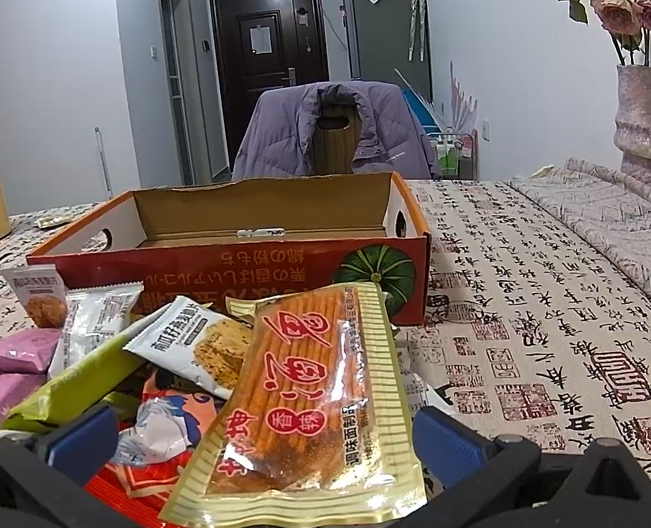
Q1. Is an open red cardboard box in the frame?
A1. Yes

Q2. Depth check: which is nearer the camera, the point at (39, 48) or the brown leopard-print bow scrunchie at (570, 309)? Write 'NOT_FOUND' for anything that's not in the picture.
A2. NOT_FOUND

Q3. Where in the image can you see a long orange-and-gold spicy strip packet? Write 'NOT_FOUND' for anything that's not in the picture.
A3. (303, 412)

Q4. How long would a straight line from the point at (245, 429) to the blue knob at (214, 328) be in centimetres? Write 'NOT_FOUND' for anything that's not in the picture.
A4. NOT_FOUND

